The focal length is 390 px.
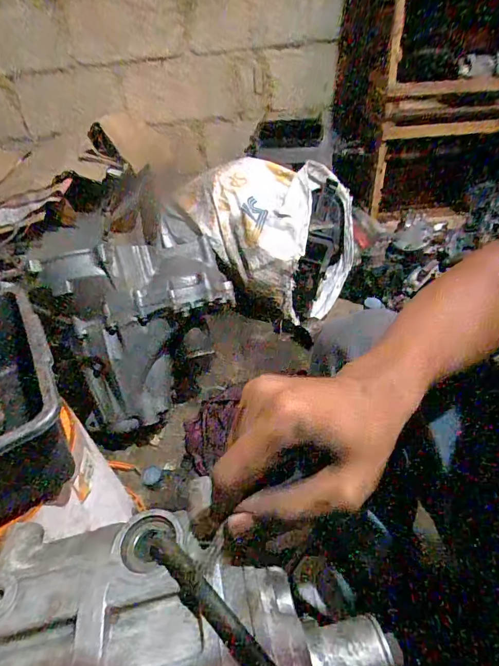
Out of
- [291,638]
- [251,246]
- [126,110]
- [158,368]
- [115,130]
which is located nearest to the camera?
[291,638]

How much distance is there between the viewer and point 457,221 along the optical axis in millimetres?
1213

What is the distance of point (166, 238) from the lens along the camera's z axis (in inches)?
50.08

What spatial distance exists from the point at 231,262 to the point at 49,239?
0.528 m

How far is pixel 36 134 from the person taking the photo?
1364 mm

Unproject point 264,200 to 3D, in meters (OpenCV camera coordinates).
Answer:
(0.045, -0.391, 1.159)

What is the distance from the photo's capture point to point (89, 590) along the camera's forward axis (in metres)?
0.210

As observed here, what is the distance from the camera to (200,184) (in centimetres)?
116.8

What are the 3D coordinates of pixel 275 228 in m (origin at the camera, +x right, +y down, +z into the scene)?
(0.074, -0.297, 1.115)

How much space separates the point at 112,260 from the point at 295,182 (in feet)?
2.122

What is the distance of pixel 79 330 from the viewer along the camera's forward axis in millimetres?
788

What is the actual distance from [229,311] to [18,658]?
0.691 metres

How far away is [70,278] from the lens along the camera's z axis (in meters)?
0.744

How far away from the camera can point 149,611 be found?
20.8 centimetres

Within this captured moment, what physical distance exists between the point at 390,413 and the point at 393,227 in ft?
4.488

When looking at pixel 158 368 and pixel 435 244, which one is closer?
pixel 158 368

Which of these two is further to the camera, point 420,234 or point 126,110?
point 126,110

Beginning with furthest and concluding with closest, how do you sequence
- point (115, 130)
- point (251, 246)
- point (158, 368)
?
point (115, 130)
point (251, 246)
point (158, 368)

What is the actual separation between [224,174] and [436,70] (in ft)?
2.165

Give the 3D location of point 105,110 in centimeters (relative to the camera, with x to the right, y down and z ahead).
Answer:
(-52.5, -80.8, 142.9)

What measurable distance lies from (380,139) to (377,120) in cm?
10.1

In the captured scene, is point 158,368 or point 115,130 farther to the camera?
point 115,130

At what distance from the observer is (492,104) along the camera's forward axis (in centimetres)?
122.0
